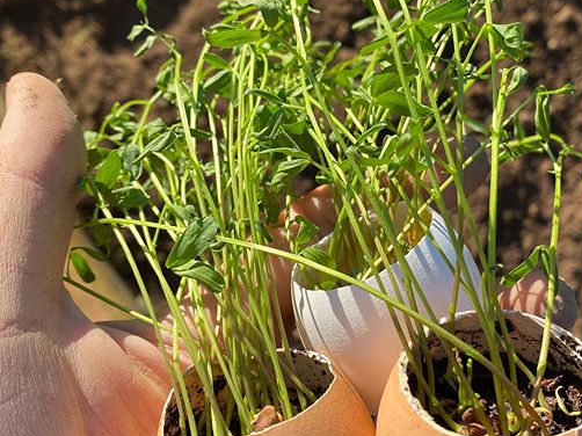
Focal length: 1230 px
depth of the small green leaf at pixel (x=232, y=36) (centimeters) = 26
